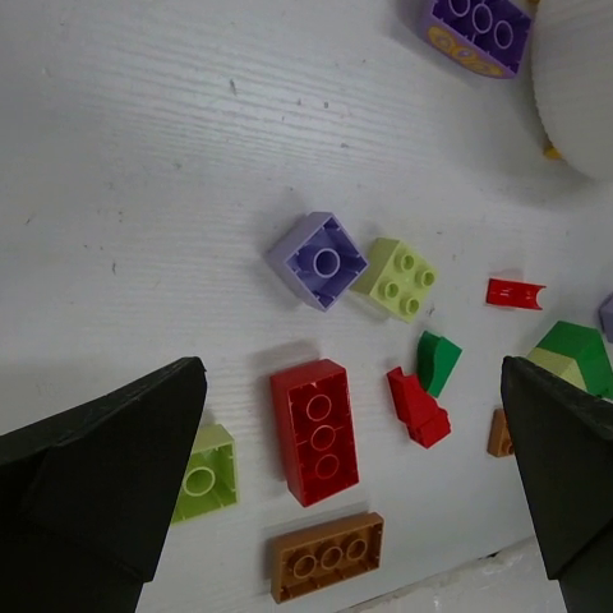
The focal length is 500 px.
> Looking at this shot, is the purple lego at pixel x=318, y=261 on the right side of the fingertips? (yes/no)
No
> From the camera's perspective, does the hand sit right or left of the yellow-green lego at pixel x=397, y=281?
Left
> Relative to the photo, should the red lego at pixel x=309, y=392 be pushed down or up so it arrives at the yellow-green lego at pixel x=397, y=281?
Up
